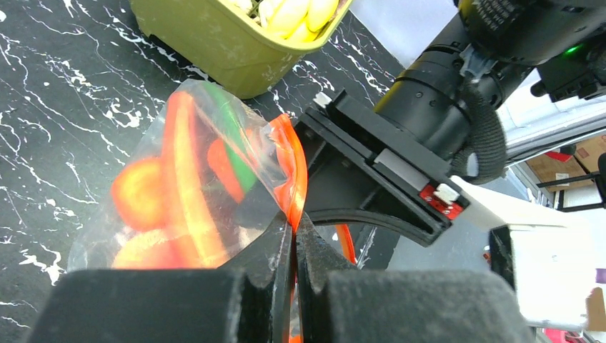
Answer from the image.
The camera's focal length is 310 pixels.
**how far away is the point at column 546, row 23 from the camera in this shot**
The point at column 546, row 23 is at a depth of 12.2 cm.

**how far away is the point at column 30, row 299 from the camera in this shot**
The point at column 30, row 299 is at a depth of 30.8 cm.

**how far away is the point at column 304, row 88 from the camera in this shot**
The point at column 304, row 88 is at a depth of 56.4 cm.

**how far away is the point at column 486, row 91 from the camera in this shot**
The point at column 486, row 91 is at a depth of 16.4 cm.

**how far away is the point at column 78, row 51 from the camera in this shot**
The point at column 78, row 51 is at a depth of 39.7 cm.

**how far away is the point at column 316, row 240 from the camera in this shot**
The point at column 316, row 240 is at a depth of 9.9 cm.

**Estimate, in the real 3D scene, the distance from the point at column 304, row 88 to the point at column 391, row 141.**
Taking depth into account, the point at column 304, row 88 and the point at column 391, row 141 are 43.5 cm apart.

